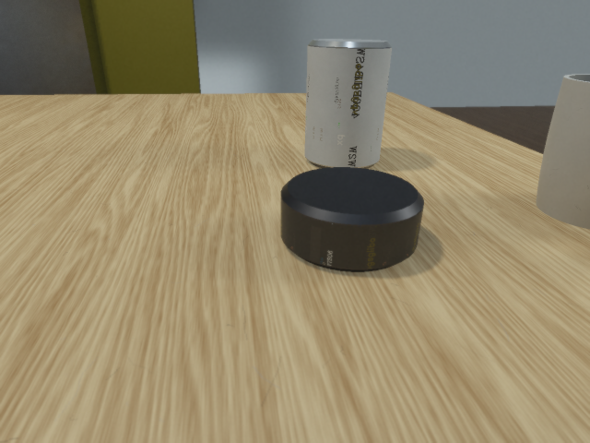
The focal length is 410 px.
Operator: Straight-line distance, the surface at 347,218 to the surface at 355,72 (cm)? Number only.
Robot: 17.8
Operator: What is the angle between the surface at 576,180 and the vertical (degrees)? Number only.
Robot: 5
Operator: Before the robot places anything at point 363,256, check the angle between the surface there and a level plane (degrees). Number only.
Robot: 90
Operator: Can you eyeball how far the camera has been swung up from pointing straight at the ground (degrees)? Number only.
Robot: 64
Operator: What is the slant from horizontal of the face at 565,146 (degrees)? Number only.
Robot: 87
